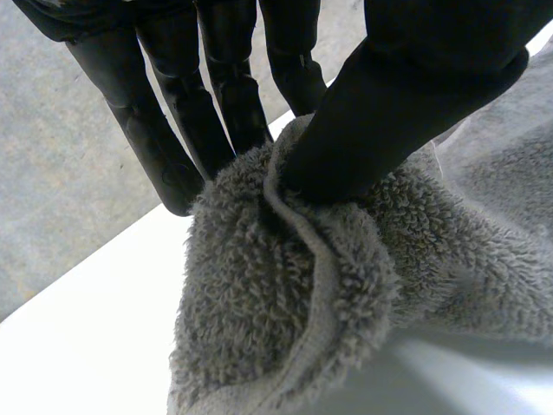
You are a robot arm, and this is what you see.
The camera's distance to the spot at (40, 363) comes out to 36.9 cm.
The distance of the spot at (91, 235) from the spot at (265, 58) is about 49.7 cm.
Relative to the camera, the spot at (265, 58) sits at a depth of 71.5 cm.
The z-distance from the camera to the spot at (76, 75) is 58.4 cm.
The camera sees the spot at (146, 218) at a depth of 64.4 cm.
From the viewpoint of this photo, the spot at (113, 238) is 64.9 cm away.
